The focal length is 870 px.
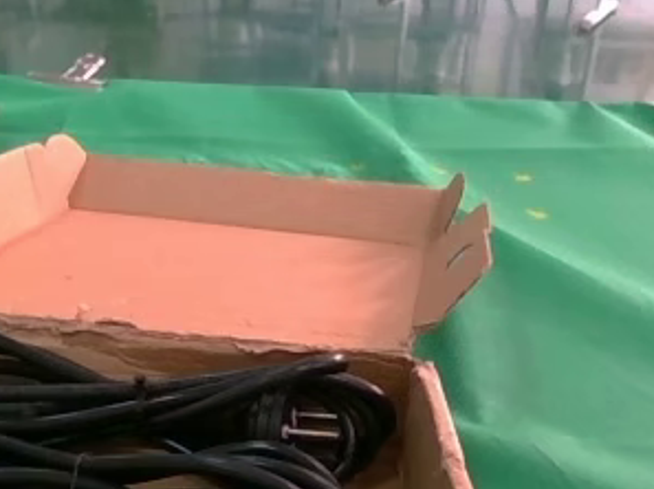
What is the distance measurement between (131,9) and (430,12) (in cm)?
123.1

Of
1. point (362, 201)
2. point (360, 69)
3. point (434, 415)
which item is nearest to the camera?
point (434, 415)

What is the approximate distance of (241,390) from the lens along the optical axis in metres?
0.32

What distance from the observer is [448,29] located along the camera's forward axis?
3.39m

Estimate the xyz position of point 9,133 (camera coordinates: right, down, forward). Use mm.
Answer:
(-236, -83, 630)

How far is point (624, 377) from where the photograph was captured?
0.40 metres

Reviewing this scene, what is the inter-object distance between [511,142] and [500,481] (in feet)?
1.18

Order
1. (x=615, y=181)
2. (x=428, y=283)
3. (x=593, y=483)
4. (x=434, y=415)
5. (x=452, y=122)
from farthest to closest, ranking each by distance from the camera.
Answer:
(x=452, y=122), (x=615, y=181), (x=428, y=283), (x=593, y=483), (x=434, y=415)

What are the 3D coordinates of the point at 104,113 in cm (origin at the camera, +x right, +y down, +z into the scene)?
(-17.4, -10.2, 67.0)

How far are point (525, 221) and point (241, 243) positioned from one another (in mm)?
175

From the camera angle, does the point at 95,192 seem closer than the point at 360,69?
Yes

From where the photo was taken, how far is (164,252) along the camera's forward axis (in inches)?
18.85

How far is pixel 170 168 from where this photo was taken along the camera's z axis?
21.36 inches

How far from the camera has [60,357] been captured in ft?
1.14

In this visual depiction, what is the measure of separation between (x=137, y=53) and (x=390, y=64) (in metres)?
0.92

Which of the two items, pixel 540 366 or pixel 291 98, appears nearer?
pixel 540 366

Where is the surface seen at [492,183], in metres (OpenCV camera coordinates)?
(0.108, -0.039, 0.585)

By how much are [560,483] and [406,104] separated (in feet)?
1.39

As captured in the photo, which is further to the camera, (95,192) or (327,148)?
(327,148)

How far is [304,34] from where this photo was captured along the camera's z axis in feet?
10.96

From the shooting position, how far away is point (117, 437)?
12.65 inches

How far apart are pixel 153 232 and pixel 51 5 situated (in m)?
3.48

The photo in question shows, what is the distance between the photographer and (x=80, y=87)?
2.358 feet
